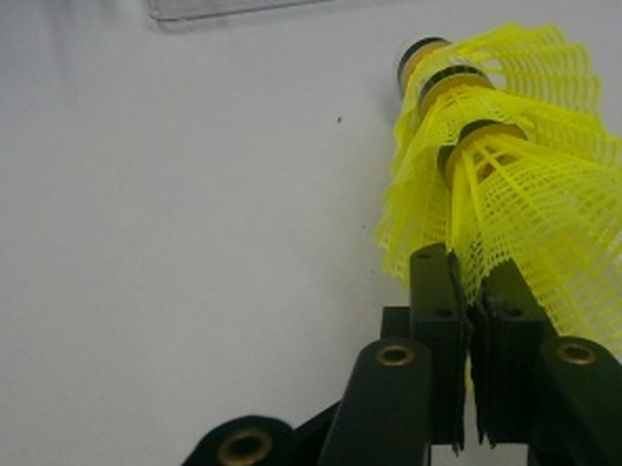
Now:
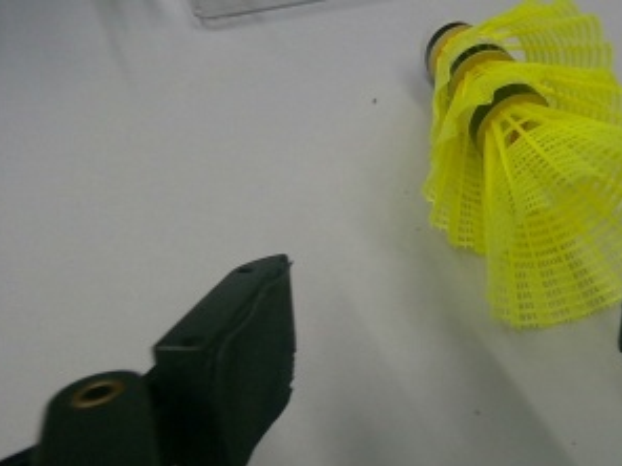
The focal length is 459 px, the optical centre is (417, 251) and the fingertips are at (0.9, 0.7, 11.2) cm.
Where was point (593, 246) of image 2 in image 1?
[571, 300]
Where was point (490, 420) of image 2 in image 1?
out of view
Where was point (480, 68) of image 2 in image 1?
[454, 92]
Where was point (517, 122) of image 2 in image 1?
[492, 155]
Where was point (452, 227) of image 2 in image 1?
[409, 273]
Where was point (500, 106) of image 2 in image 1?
[473, 136]
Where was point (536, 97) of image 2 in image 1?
[515, 129]
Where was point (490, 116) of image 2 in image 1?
[462, 146]
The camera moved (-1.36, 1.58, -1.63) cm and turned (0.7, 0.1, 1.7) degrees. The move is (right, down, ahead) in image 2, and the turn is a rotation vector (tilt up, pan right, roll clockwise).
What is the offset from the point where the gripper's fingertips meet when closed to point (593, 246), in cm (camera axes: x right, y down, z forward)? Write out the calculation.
In image 1: (571, 300)
Lens distortion: small
With the camera's turn undone = (571, 300) rotated by (-0.7, -0.1, -1.7) degrees = (572, 301)
Disparity in y = 301 - 246 = 55 px
Pixels from centre = 301 - 251 = 50 px
Depth = (focal length * move down - pixels from centre * move ahead) / disparity = (459 * 1.58 - 50 * (-1.63)) / 55 = (725.22 - (-81.5)) / 55 = 806.72 / 55 = 14.7 cm
Right of the camera = (x - centre x) * depth / focal length = (593 - 417) * 14.7 / 459 = 5.6 cm
Down from the camera = (y - centre y) * depth / focal length = (246 - 251) * 14.7 / 459 = -0.2 cm
From the fingertips = (right, down, depth) - fingertips = (5.6, -0.2, 14.7) - (0.9, 0.7, 11.2) = (4.7, -0.9, 3.5) cm
Would the fingertips close on that exact spot? no
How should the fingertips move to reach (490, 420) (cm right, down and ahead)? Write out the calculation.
In image 1: out of view, so can't triangulate
Depth: about 12.0 cm
Right of the camera = (x - centre x) * depth / focal length = (490 - 417) * 12.0 / 459 = 1.9 cm
Down from the camera = (y - centre y) * depth / focal length = (420 - 251) * 12.0 / 459 = 4.4 cm
From the fingertips = (right, down, depth) - fingertips = (1.9, 4.4, 12.0) - (0.9, 0.7, 11.2) = (1.0, 3.7, 0.8) cm
Would the fingertips close on that exact spot? no
